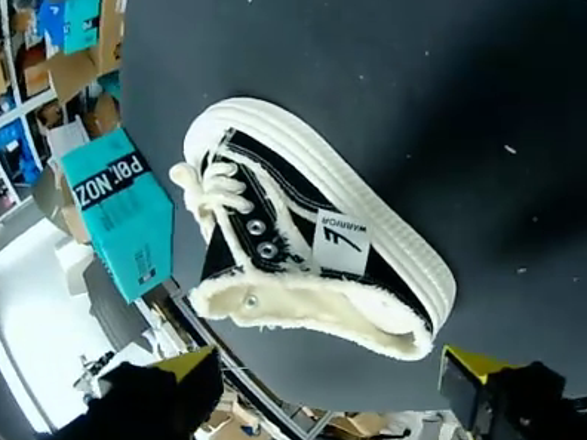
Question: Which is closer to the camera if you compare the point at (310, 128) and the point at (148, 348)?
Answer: point at (310, 128)

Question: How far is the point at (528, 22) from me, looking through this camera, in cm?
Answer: 9.2

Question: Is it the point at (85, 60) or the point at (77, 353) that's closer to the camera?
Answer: point at (85, 60)

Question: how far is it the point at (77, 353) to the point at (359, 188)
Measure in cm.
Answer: 350.4

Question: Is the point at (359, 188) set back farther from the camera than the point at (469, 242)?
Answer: Yes

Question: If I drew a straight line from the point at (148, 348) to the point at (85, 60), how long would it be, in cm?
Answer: 258.4

